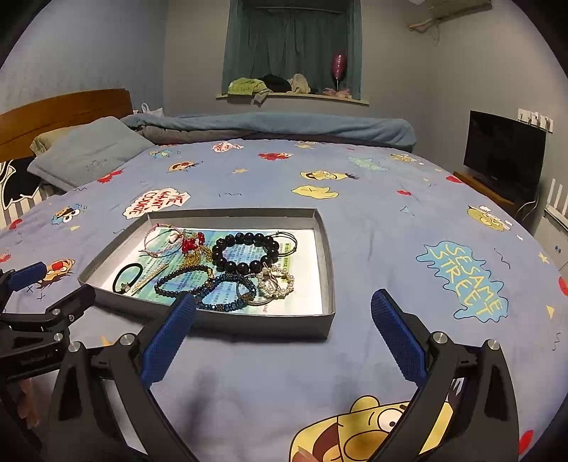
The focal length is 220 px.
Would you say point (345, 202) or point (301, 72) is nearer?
point (345, 202)

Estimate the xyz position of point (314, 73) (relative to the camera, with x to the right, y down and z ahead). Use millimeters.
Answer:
(431, -2042, 2241)

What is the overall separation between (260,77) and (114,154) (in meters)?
2.215

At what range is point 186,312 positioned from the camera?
3.76 inches

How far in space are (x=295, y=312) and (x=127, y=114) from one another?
6.480 feet

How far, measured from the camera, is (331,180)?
538 millimetres

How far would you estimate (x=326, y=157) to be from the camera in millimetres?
767

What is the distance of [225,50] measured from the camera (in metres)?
1.646

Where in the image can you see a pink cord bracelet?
(163, 242)

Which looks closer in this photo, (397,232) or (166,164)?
(397,232)

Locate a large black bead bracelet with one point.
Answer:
[245,251]

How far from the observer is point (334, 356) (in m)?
0.156

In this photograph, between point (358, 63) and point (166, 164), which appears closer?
point (166, 164)

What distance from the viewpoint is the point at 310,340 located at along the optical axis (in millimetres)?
169

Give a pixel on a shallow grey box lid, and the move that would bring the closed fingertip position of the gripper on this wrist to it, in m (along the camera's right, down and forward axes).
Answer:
(328, 256), offset (0.048, -0.013, 0.091)

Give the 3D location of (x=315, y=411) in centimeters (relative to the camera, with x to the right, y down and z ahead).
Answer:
(2.5, 13.0, 12.0)

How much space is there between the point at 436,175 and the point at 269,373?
0.827 metres

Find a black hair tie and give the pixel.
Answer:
(128, 277)

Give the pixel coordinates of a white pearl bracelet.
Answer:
(277, 283)

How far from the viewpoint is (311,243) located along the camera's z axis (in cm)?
29.5

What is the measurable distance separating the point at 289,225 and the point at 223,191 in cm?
23.1

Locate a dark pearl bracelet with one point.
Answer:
(183, 277)

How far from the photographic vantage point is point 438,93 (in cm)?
142.4
